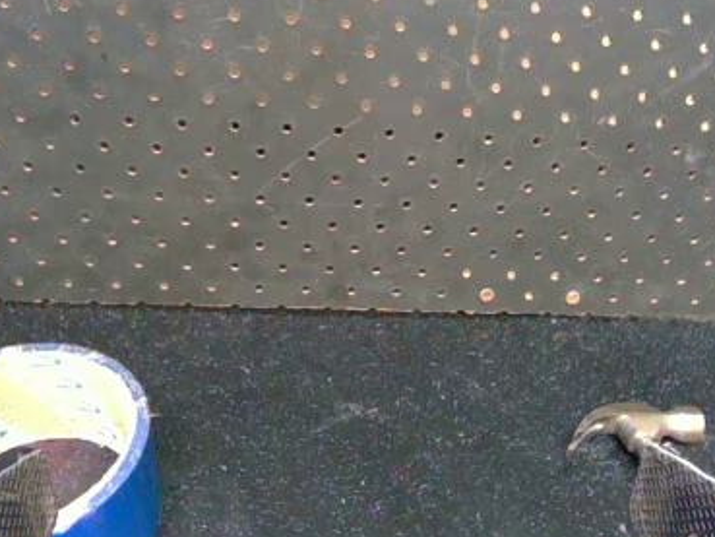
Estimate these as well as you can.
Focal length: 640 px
Suppose the tape roll were carried across to the other side of the gripper. Would the gripper then be to the left of it, as the camera sees it?
yes
If the tape roll were knocked straight sideways toward the closer of the photo's left and right edges, which edge would it head for, left or right?
left
Should a planner that only sees the right half of the picture be able to grasp the pegboard at pixel (531, 109)?
yes
